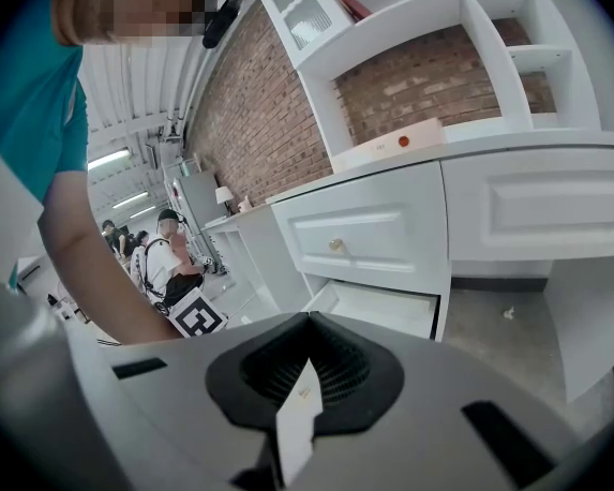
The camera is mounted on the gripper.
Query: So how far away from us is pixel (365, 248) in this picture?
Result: 294 mm
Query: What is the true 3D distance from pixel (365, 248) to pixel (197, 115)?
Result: 3029 mm
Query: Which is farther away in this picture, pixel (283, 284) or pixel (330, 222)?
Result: pixel (283, 284)
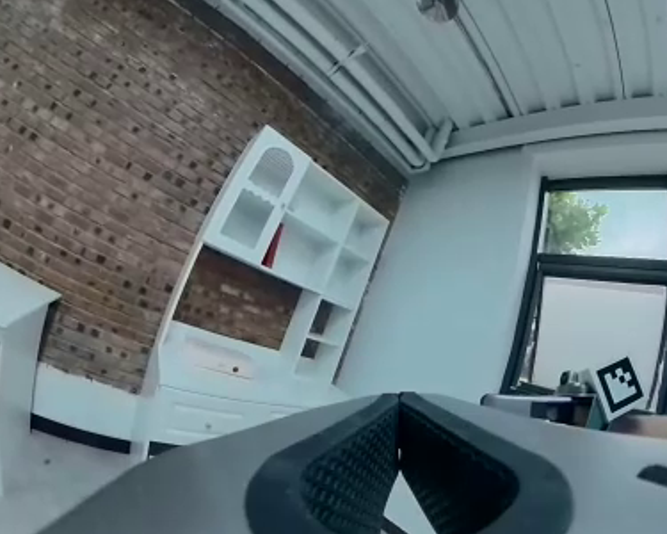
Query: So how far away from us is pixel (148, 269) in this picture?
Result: 1330 mm
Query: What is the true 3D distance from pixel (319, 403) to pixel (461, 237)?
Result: 1348 mm
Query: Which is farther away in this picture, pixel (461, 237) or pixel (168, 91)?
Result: pixel (461, 237)
